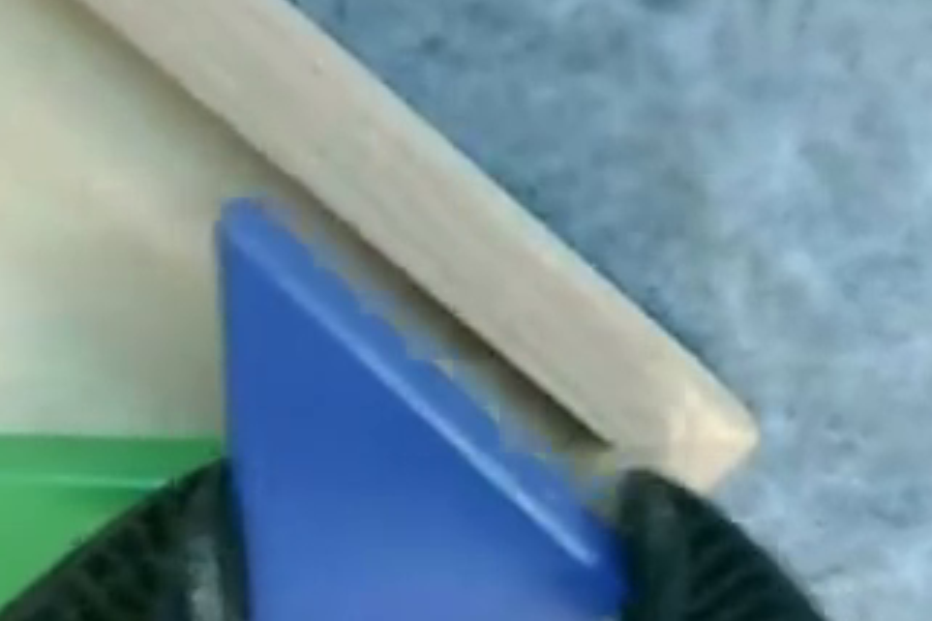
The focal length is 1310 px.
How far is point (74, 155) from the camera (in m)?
0.12
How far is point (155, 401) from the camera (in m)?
0.13
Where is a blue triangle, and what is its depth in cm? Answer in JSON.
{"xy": [428, 564], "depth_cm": 11.1}
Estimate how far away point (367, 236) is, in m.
0.11
